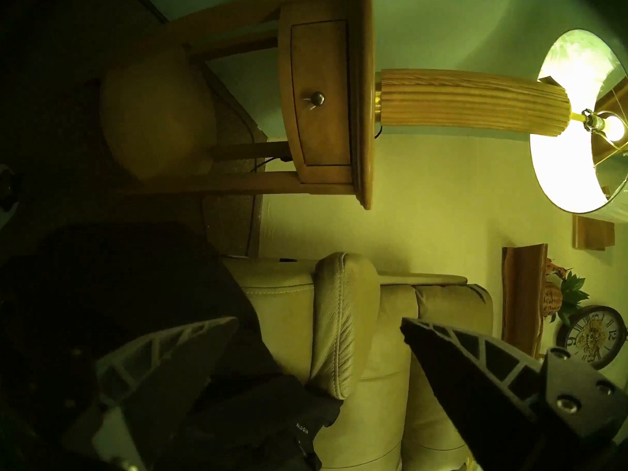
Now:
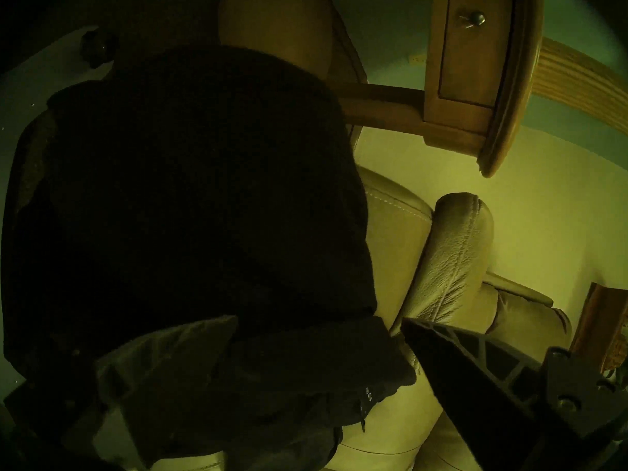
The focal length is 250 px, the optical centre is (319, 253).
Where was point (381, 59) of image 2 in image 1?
[265, 107]
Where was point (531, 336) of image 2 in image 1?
[455, 316]
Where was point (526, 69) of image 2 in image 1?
[365, 132]
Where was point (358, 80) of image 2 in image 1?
[249, 131]
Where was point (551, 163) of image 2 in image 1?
[436, 159]
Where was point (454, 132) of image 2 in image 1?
[328, 187]
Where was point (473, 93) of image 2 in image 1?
[331, 157]
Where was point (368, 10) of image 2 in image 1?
[242, 66]
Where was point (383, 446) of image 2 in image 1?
[366, 455]
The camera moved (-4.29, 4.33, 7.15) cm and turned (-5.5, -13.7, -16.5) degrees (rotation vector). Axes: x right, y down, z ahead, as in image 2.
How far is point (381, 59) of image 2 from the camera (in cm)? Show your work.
In image 1: (265, 107)
Lens distortion: too large to triangulate
Depth by eye ≈ 103.7 cm
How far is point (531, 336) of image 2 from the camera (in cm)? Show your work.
In image 1: (455, 316)
Lens distortion: too large to triangulate
Depth by eye ≈ 58.2 cm
